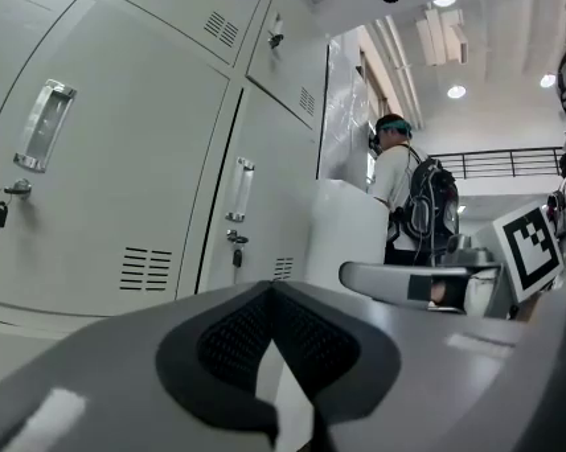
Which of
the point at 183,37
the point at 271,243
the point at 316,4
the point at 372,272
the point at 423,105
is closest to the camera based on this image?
the point at 372,272

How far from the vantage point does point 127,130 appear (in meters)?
0.198

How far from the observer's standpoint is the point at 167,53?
205mm

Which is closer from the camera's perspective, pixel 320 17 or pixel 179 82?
pixel 179 82

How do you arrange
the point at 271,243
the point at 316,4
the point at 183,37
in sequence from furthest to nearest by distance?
1. the point at 316,4
2. the point at 271,243
3. the point at 183,37

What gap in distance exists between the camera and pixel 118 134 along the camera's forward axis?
0.625ft

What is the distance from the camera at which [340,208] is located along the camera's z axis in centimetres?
50.3

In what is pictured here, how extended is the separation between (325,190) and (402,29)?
4.822m

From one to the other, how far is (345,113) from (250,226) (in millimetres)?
644

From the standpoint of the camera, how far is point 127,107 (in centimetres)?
19.0

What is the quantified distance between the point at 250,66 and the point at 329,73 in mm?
440

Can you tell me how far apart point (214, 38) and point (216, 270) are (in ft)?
1.388

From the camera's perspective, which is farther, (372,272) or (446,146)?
(446,146)

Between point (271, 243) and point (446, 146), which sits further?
point (446, 146)

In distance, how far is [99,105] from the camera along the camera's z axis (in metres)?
0.163

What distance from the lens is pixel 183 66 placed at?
0.752ft

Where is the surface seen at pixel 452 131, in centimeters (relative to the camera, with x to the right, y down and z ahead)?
(500.9, -249.4, 436.9)

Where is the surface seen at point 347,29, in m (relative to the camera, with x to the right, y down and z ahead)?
(0.522, -1.473, 1.038)

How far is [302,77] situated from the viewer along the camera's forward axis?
0.450 metres

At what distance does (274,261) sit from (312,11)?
6.031 feet

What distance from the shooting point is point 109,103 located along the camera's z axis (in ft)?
0.561

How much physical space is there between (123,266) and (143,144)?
16.5cm

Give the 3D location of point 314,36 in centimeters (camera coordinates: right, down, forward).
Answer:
(11.3, -62.6, 47.8)
